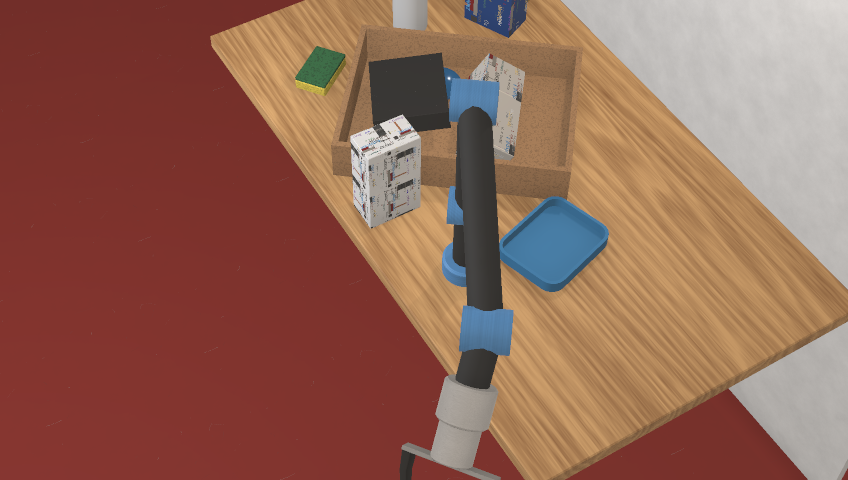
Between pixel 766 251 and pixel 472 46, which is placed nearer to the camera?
pixel 766 251

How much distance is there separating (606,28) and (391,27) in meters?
0.62

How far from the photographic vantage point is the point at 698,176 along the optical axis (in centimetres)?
222.8

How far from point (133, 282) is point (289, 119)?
3.207 ft

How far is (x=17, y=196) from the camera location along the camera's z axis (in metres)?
3.27

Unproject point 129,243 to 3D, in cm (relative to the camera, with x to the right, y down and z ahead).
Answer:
(-72.1, 0.9, 318.2)

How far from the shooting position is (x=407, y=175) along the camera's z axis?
6.880ft

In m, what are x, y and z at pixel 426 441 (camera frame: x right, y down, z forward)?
(0.005, 0.441, 2.846)

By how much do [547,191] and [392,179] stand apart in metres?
0.27

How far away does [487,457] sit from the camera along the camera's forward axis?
2.82m

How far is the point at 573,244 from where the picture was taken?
6.984 ft

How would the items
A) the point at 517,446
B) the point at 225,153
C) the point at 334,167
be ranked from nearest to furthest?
1. the point at 517,446
2. the point at 334,167
3. the point at 225,153

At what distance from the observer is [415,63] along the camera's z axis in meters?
2.28

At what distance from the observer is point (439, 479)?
109.77 inches

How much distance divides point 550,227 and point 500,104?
0.767 feet

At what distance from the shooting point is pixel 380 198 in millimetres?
2103

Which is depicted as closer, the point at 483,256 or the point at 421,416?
the point at 483,256
